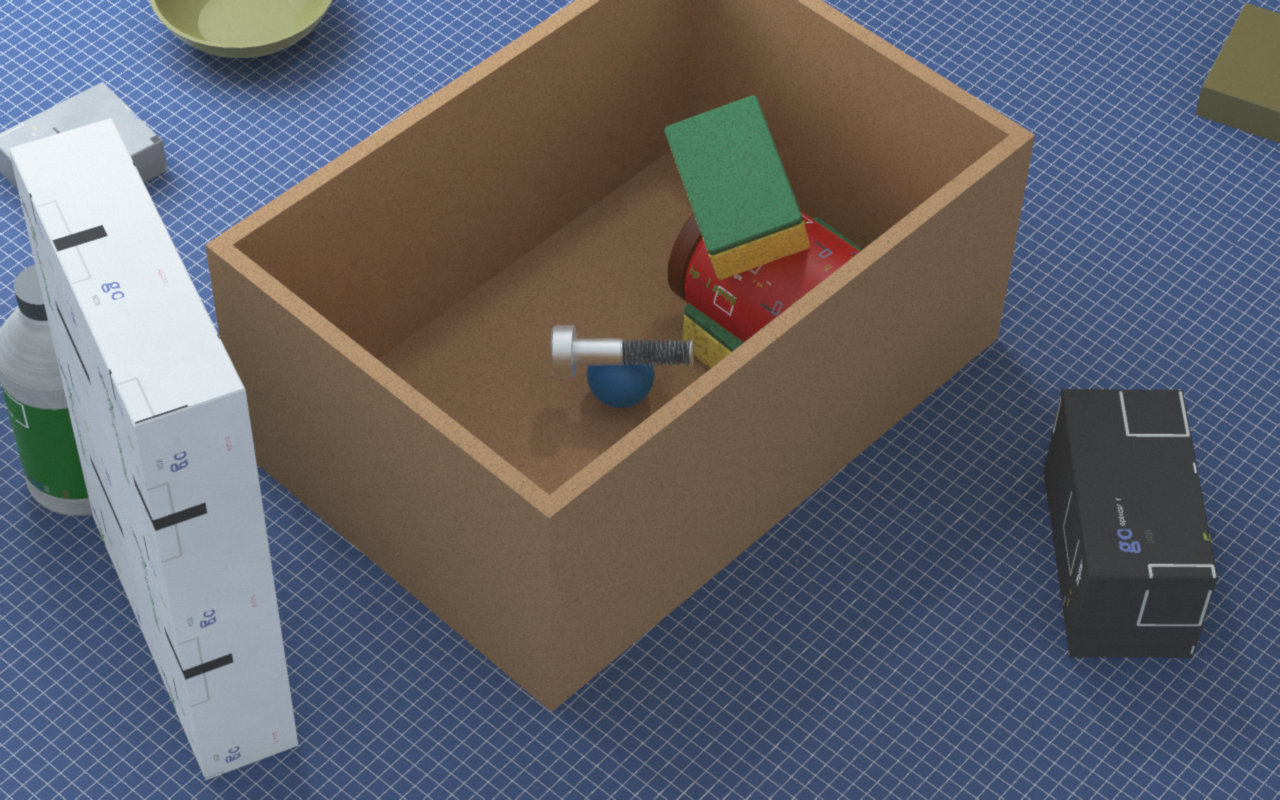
### What is the depth value of the ball seen at (620, 383)?
(a) 20 cm (b) 78 cm (c) 40 cm (d) 152 cm
(d)

### If I'm looking through this camera, how far away is point (1252, 785)?
(a) 984 cm (b) 139 cm (c) 267 cm (d) 512 cm
(b)

### Is point (1265, 117) farther from the camera than the box seen at (160, 443), or is it the other way around?
(a) point (1265, 117) (b) the box seen at (160, 443)
(a)

